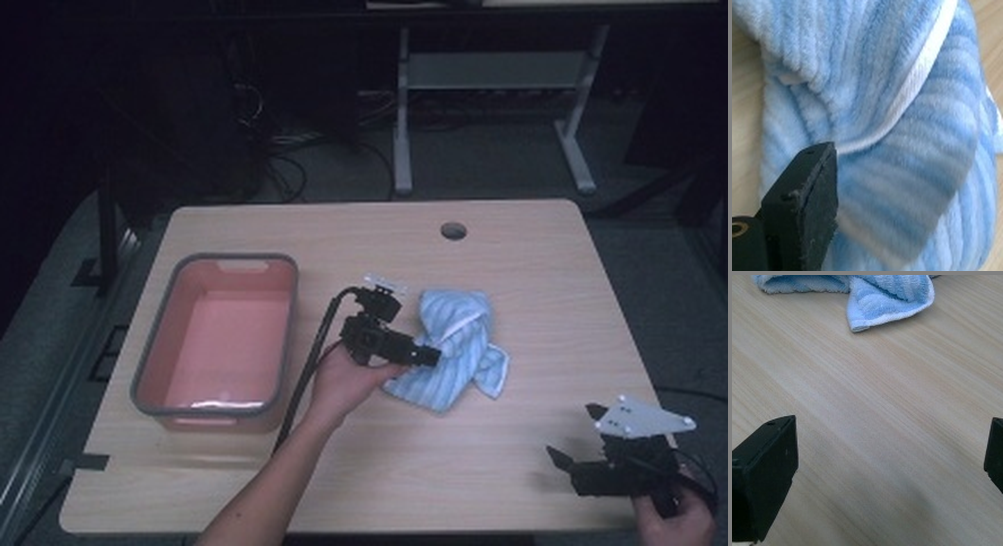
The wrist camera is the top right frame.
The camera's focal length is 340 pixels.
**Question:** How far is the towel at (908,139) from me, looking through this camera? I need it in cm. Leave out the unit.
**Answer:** 12.0

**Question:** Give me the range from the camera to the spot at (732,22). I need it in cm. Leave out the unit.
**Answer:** 18.1

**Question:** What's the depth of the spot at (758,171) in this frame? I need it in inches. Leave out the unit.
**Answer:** 6.1

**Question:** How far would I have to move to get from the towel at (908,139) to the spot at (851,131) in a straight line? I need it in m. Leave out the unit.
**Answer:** 0.032

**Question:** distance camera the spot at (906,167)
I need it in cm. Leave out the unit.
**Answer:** 11.5

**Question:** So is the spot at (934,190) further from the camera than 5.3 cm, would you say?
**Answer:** yes

